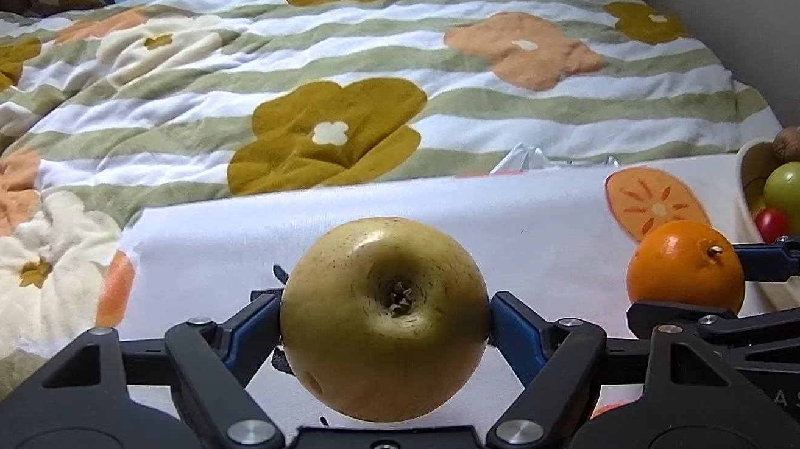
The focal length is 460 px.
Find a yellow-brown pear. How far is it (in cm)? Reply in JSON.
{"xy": [385, 316], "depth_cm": 12.0}
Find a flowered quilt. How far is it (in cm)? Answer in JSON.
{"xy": [333, 69], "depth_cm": 70.9}
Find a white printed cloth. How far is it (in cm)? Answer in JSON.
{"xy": [516, 215], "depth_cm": 26.7}
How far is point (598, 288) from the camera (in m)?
0.230
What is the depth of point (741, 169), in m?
0.251
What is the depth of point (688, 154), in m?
0.565
